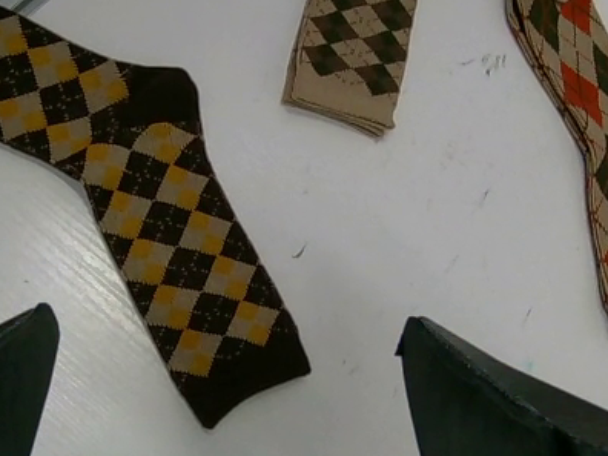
Measured point to point, the point at (432, 76) and the brown-and-yellow argyle sock at (125, 198) are 238 mm apart.
The photo places the point at (26, 74) at a depth of 340 mm.
In camera coordinates, the brown-and-yellow argyle sock at (125, 198) has a depth of 340 mm.
The point at (120, 77) appears at a camera distance of 357 mm.
